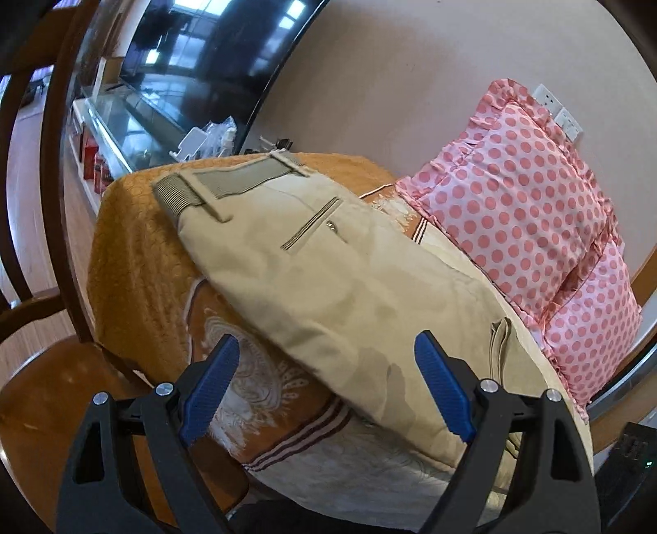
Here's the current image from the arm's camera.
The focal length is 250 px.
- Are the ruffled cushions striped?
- No, they have polka dots.
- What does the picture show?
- A pair of khaki pants lies on a patterned, fabric-covered surface beside pink polka-dot ruffled cushions, with a wooden chair and a dark screen nearby and two black grippers with blue pads in front.
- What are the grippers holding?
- Nothing; both are open
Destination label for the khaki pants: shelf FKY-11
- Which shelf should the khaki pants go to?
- Shelf FKY-11
- Between the khaki pants @ (329, 271) and pixel (212, 281), which is nearer the lens? Answer in a sentence.
- That's pixel (212, 281).
- What's the camera's distance to the point @ (499, 341)? Tell me briefly.
- Looks like 10.2 inches.
- How far away from the viewer does pixel (133, 139) sit? Tell me briefly.
- About 23.8 inches.
